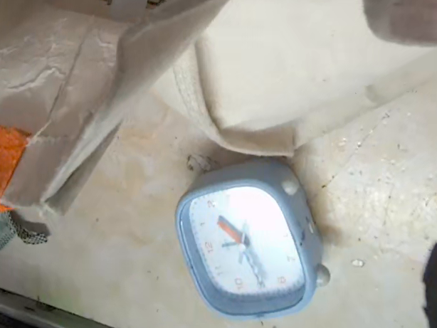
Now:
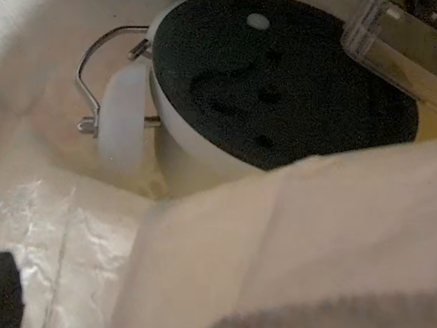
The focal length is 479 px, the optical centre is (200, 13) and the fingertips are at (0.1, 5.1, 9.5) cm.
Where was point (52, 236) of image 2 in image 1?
[70, 48]
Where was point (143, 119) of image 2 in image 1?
out of view
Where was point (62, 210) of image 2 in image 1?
[81, 32]
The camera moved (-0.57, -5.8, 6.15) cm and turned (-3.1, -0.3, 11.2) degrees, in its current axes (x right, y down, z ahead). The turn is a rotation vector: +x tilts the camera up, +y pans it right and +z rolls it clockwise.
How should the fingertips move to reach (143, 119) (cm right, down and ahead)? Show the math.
Match in image 1: out of view, so can't triangulate
Estimated depth ~ 18.9 cm
Right of the camera ~ -2.2 cm
Down from the camera ~ 3.9 cm
Offset = (right, down, depth) - fingertips = (-2.2, 3.9, 18.9) - (0.1, 5.1, 9.5) = (-2.3, -1.2, 9.4) cm
Would the fingertips close on that exact spot? no
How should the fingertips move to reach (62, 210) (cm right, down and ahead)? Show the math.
Match in image 1: (81, 32)
Lens distortion: small
Corrected for the turn = (81, 32) rotated by (3.1, 0.3, -11.2) degrees = (87, 29)
Disparity in y = 29 - 210 = -181 px
Pixels from centre = 29 - 13 = 16 px
Depth = (focal length * move down - pixels from centre * move ahead) / disparity = (479 * (-5.8) - 16 * 6.15) / (-181) = (-2778.2 - 98.4) / (-181) = -2876.6 / (-181) = 15.9 cm
Right of the camera ~ -4.6 cm
Down from the camera ~ 6.1 cm
Offset = (right, down, depth) - fingertips = (-4.6, 6.1, 15.9) - (0.1, 5.1, 9.5) = (-4.7, 1.0, 6.4) cm
Would the fingertips close on that exact spot? no
